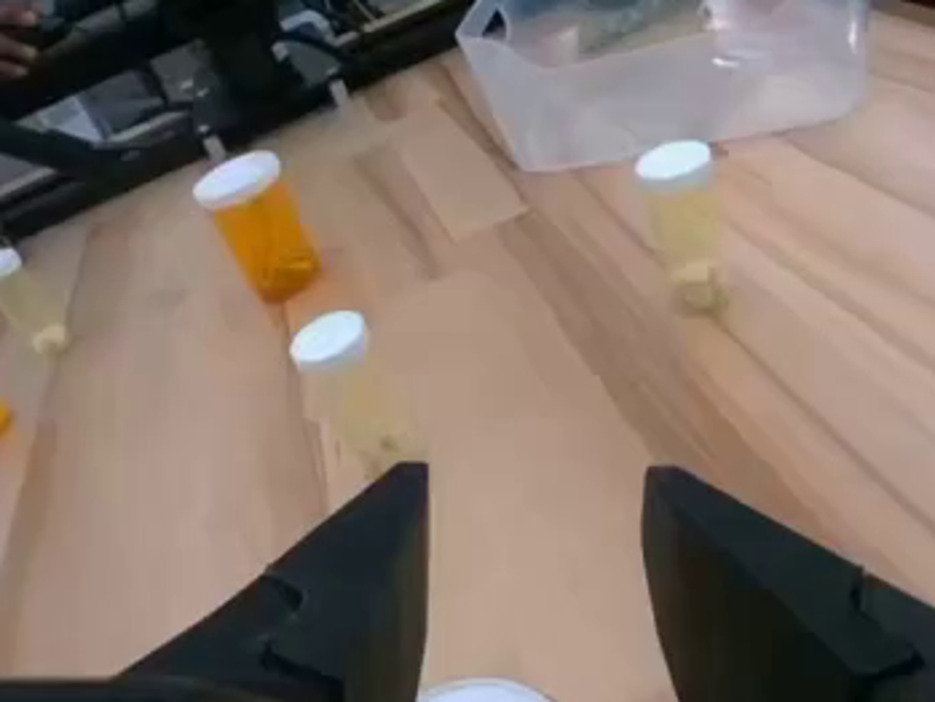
length (the bottle at x=676, y=167) ... 0.07 metres.
